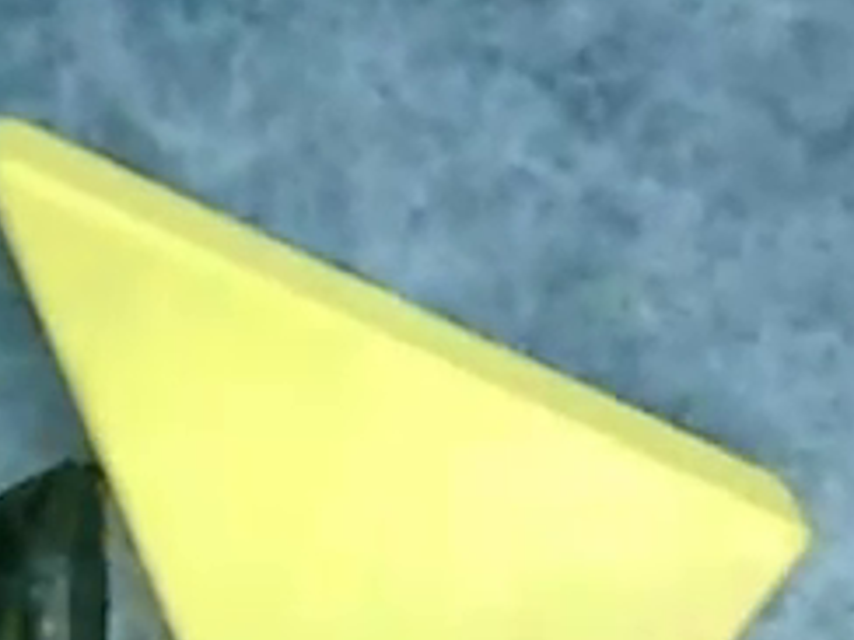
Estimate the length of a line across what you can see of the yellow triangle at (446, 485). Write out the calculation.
True size ≈ 3.7 cm
Edge pixels: (161, 605), (629, 409)
Size in the image = √((629 − 161)² + (605 − 409)²) = 507 px
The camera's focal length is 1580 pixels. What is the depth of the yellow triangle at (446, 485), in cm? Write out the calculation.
Depth = focal length × true size / size in the image = 1580 × 3.7 / 507 = 11.5 cm
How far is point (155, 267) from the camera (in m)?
0.107
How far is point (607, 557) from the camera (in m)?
0.115
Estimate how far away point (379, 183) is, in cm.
11.5
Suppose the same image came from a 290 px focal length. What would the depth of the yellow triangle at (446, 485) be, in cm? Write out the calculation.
Depth = focal length × true size / size in the image = 290 × 3.7 / 507 = 2.1 cm
